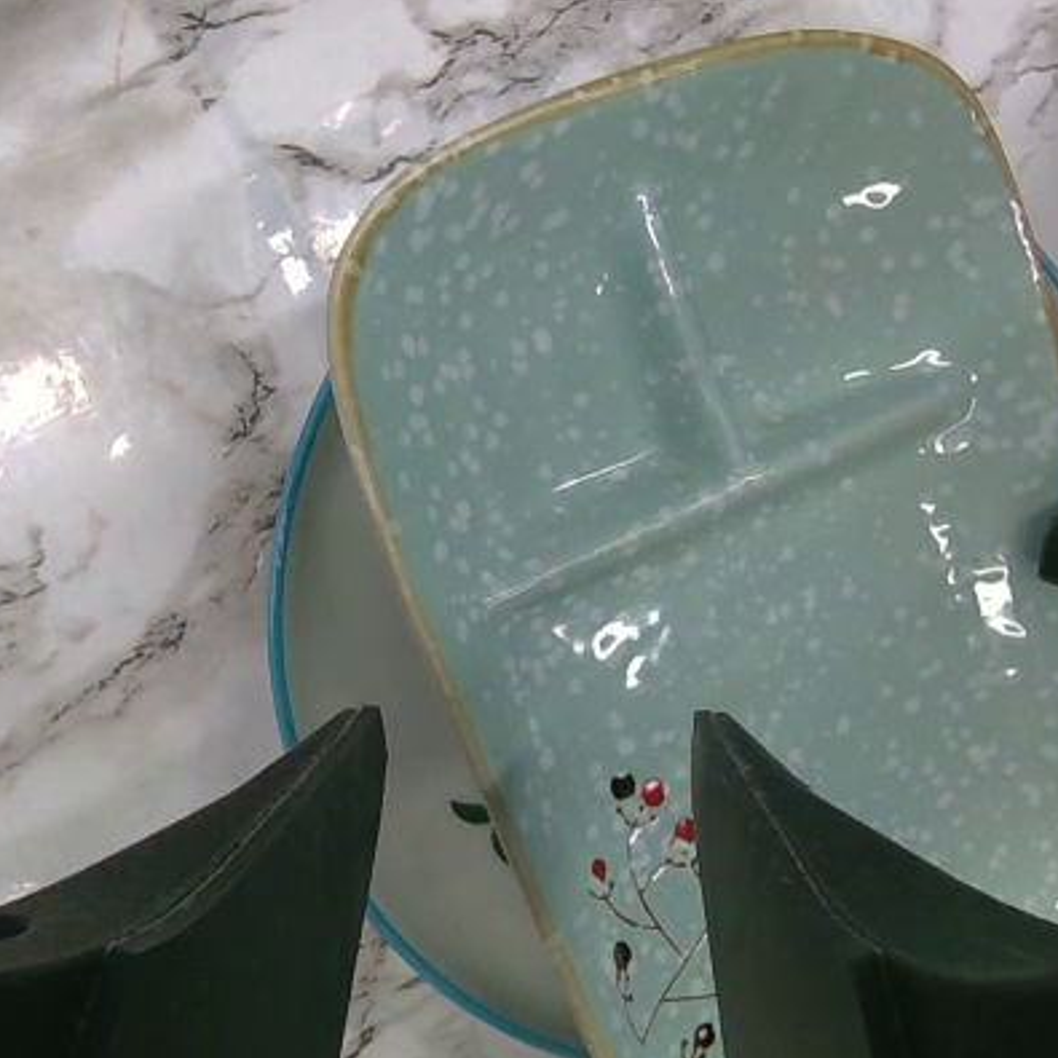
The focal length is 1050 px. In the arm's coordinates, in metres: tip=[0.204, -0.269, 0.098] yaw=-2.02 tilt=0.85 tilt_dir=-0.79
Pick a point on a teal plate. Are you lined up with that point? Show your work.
Teal plate: pixel (713, 432)
Where the gripper would land if it went straight down: (491, 711)
Error right in the image ≈ 0.046 m
Error up in the image ≈ 0.047 m
Image right, in the arm's axes = (cos(yaw), sin(yaw)) = (cos(-2.02), sin(-2.02)) = (-0.434, -0.901)
Image up, in the arm's axes = (-sin(yaw), cos(yaw)) = (0.901, -0.434)
Move = error right · image right + error up · image up = 0.046 · (-0.434, -0.901) + 0.047 · (0.901, -0.434) = (0.022, -0.062) m
Goal = tip + move = (0.204, -0.269) + (0.022, -0.062) = (0.226, -0.331) m
Distance to move = √(0.022² + (-0.062)²) = 0.066 m
Lined up (within 0.02 m)? 0.066 ≥ 0.02, so no
